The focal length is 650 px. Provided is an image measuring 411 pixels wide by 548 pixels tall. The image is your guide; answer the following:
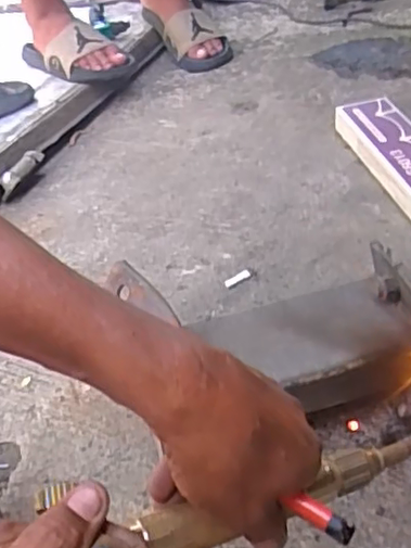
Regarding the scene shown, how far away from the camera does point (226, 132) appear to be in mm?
1034

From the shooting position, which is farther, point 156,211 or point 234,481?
point 156,211

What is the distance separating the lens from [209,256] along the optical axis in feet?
2.596

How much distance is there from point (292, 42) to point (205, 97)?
257 millimetres

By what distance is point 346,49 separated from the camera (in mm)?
1178

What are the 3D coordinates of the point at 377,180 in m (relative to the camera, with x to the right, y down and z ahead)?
(0.225, -0.122, 0.829)

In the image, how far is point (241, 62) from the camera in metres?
1.238

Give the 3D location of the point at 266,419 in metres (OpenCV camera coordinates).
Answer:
(0.029, 0.068, 0.306)

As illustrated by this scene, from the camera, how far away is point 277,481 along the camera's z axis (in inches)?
12.21

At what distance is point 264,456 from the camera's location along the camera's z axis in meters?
0.303

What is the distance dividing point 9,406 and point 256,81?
0.747 m

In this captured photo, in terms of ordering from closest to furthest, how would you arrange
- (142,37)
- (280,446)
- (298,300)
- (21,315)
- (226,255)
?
(21,315) < (280,446) < (298,300) < (226,255) < (142,37)

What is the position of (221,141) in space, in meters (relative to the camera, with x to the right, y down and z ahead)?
(0.026, -0.209, 1.017)

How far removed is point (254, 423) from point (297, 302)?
313 mm

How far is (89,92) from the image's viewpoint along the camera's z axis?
1.170 m

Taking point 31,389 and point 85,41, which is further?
point 85,41

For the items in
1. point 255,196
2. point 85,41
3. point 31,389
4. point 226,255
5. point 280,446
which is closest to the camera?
point 280,446

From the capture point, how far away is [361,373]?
0.542 meters

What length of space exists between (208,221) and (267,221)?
8.3 centimetres

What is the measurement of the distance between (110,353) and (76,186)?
0.761 metres

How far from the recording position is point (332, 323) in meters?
0.576

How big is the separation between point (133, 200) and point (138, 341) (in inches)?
26.53
